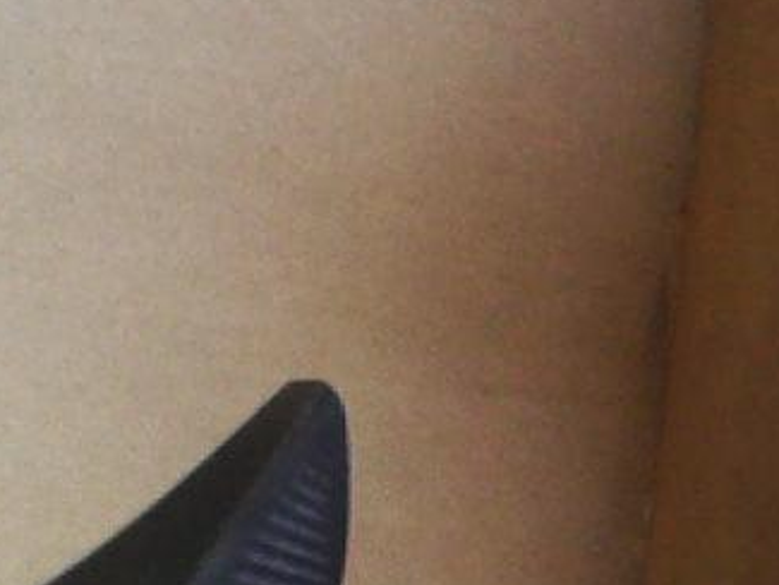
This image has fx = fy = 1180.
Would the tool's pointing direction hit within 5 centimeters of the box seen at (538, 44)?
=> Yep.
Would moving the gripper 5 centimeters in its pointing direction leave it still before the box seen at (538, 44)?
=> Yep.
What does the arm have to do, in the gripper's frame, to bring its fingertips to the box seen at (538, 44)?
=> 0.5 centimeters to the left, then 2.5 centimeters up, then 7.5 centimeters forward.
